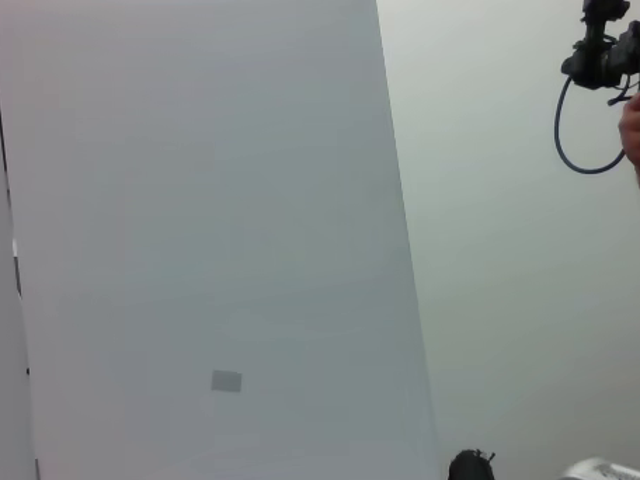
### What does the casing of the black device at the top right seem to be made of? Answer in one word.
Plastic

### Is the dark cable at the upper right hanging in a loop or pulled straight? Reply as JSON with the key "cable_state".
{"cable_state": "hanging in a loop"}

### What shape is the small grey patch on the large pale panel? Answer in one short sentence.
It is roughly rectangular.

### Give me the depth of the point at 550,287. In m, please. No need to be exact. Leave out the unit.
2.43

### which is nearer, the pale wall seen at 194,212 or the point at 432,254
pale wall seen at 194,212

